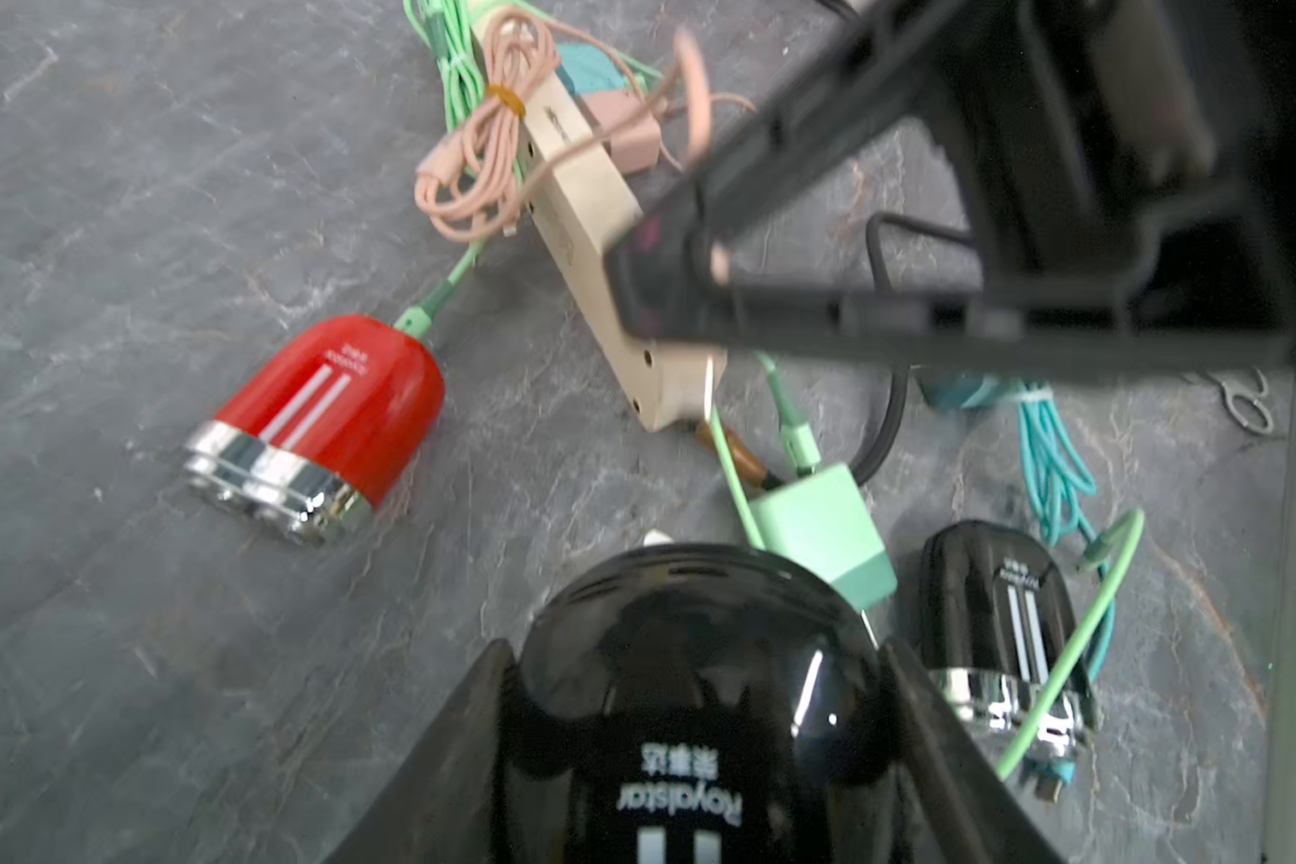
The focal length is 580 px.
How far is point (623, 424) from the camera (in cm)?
23.7
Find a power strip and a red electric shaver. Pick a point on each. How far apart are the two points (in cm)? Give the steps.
Power strip: at (582, 209), depth ≈ 23.6 cm
Red electric shaver: at (303, 454), depth ≈ 16.9 cm
Difference in the image plane ≈ 10.8 cm
Depth difference = 23.6 - 16.9 = 6.7 cm
Distance = √(difference in the image plane² + depth difference²) = √(10.8² + 6.7²) = 12.7 cm
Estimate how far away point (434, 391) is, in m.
0.204
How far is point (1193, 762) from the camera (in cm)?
21.5
